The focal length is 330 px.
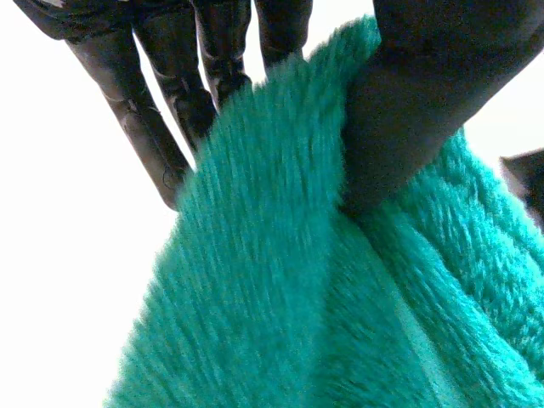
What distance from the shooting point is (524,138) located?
1.537 m

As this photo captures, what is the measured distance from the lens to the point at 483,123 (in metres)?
1.440

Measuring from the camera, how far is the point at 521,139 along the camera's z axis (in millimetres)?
1528

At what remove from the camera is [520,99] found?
5.020ft
